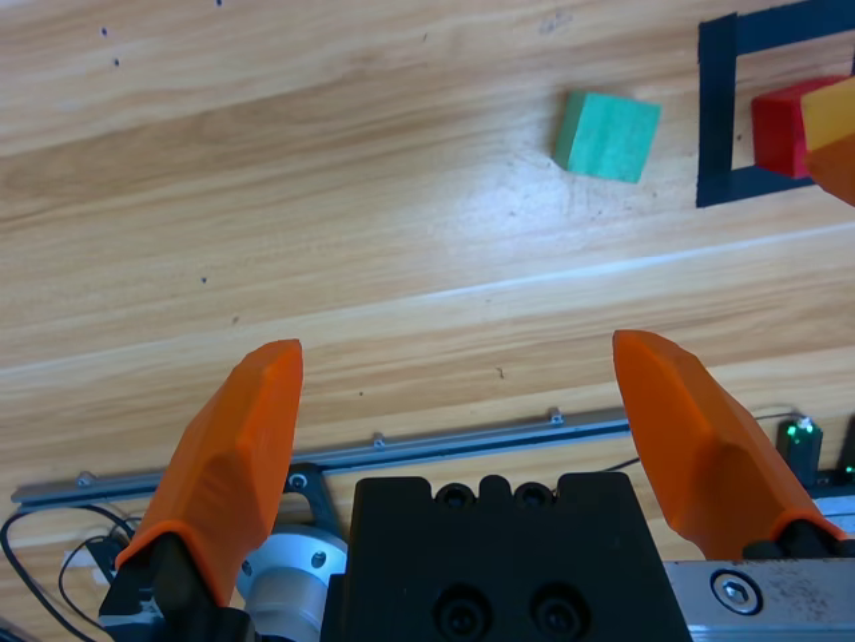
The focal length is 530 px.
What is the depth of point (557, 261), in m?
0.34
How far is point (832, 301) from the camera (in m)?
0.35
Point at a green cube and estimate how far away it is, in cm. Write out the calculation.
Location: (609, 135)
Endpoints: (598, 176), (611, 96)
Size in the image = sqrt((611 - 598)^2 + (176 - 96)^2) = 81 px
Real size: about 4.0 cm
Depth = focal length * real size / size in the image = 530 * 4.0 / 81 = 26.2 cm
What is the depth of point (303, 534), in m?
0.41
